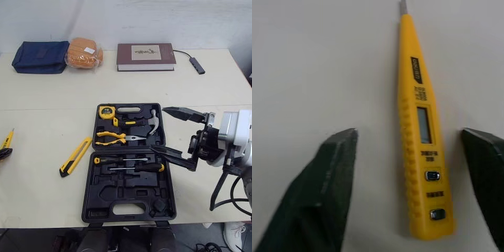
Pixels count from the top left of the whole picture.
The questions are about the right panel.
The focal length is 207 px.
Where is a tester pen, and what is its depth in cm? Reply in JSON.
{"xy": [416, 157], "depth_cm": 8.3}
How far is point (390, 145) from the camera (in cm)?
9.3
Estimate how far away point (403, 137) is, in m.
0.089
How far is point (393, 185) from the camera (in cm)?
8.8
